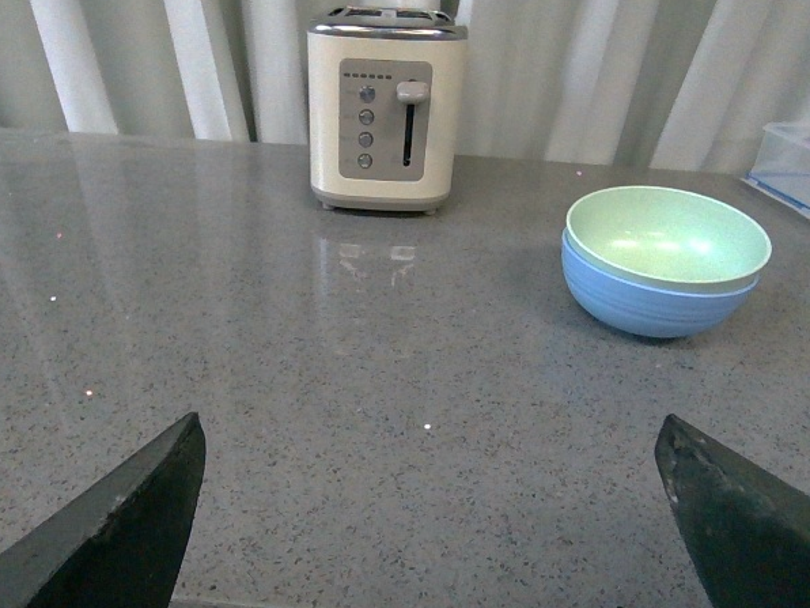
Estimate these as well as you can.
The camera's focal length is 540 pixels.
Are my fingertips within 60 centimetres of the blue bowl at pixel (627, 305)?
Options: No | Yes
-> Yes
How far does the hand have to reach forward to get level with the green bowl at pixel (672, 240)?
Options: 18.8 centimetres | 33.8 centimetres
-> 33.8 centimetres
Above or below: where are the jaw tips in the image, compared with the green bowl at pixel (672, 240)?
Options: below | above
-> below
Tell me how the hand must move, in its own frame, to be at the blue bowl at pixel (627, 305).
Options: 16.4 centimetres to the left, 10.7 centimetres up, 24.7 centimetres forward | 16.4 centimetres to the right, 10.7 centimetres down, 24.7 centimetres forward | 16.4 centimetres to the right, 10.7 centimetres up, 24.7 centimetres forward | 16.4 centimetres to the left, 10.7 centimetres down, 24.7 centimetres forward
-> 16.4 centimetres to the right, 10.7 centimetres down, 24.7 centimetres forward
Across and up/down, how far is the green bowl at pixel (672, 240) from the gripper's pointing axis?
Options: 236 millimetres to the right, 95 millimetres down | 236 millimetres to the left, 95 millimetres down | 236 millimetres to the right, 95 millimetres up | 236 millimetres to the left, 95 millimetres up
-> 236 millimetres to the right, 95 millimetres down
